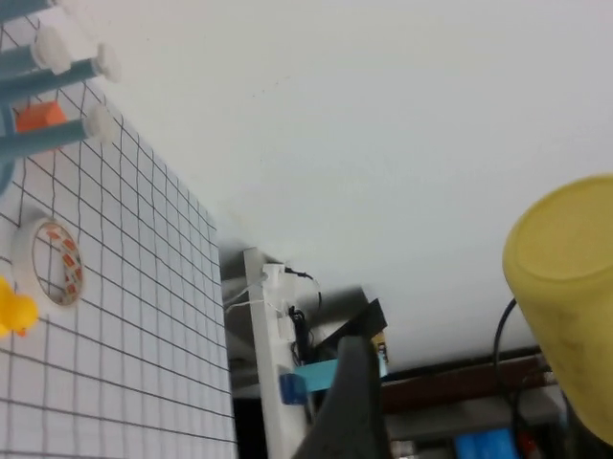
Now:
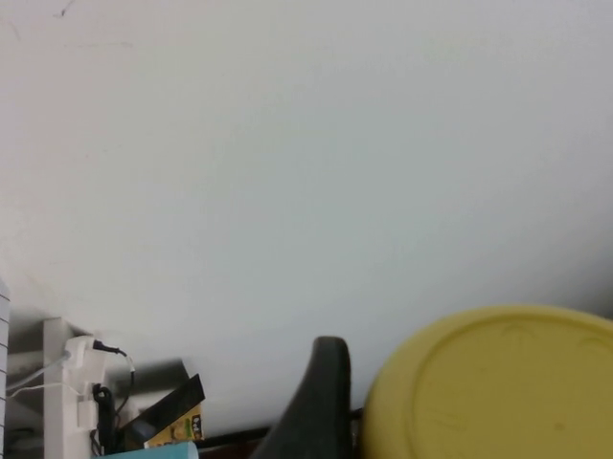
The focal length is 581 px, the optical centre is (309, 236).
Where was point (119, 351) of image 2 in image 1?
[306, 275]
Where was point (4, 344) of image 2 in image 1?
[217, 264]
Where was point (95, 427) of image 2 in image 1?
[294, 341]
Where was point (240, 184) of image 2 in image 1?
[394, 101]
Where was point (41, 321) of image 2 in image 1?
[242, 251]
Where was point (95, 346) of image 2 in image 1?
[286, 271]
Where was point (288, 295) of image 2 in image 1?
[453, 213]
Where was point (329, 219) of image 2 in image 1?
[484, 127]
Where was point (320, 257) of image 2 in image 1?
[480, 169]
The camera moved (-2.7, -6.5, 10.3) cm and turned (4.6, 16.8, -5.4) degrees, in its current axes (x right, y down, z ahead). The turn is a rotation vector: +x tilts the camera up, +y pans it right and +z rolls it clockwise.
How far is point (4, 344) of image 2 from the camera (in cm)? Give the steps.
Match in image 1: (217, 264)
Lens distortion: small
With the camera's turn undone = (217, 264) rotated by (-4.6, -16.8, 5.4) degrees = (22, 298)
Parallax in y = 298 - 344 = -46 px
Pixels from centre = 298 - 236 = 62 px
Depth = (focal length * move down - pixels from centre * move ahead) / parallax = (581 * (-6.5) - 62 * 10.3) / (-46) = (-3776.5 - 638.6) / (-46) = -4415.1 / (-46) = 96.0 cm
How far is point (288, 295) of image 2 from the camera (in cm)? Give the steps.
Match in image 1: (453, 213)
Lens distortion: small
With the camera's turn undone = (453, 213) rotated by (-4.6, -16.8, 5.4) degrees = (279, 265)
Parallax in y = 265 - 295 = -30 px
Pixels from centre = 265 - 236 = 29 px
Depth = (focal length * move down - pixels from centre * move ahead) / parallax = (581 * (-6.5) - 29 * 10.3) / (-30) = (-3776.5 - 298.7) / (-30) = -4075.2 / (-30) = 135.8 cm
